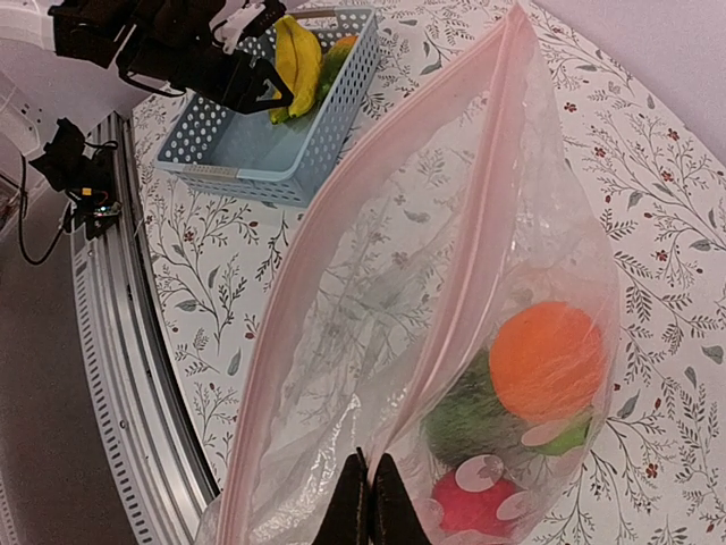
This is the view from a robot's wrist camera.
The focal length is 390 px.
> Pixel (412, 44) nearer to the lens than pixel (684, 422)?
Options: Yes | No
No
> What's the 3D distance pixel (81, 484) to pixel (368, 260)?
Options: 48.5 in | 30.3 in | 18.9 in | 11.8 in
18.9 in
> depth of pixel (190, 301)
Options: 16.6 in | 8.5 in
16.6 in
